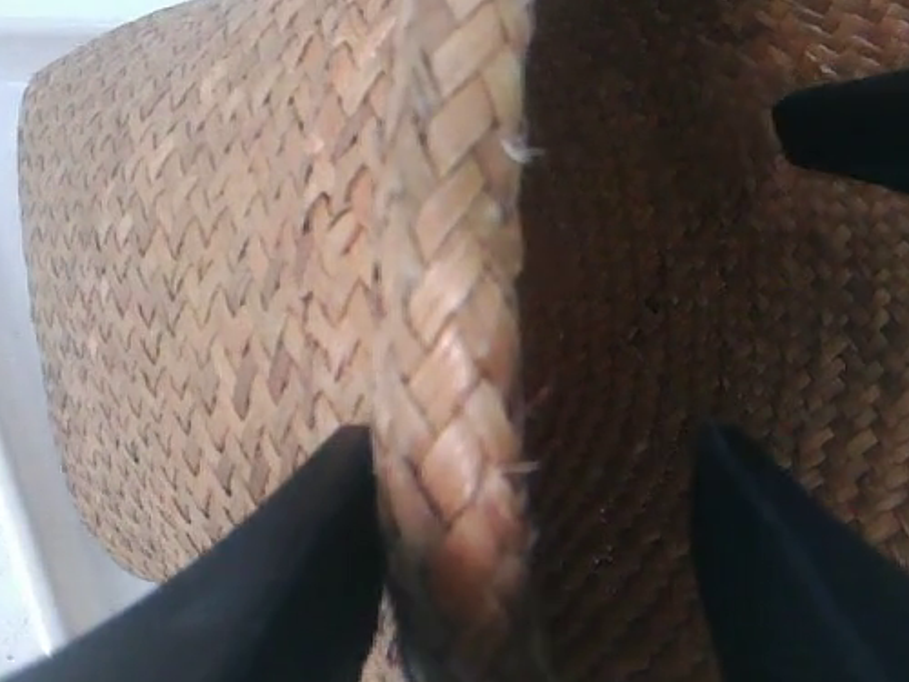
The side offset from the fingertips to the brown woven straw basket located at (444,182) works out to 10 mm left.
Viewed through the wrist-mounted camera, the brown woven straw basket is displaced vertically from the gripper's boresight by 48 mm up.
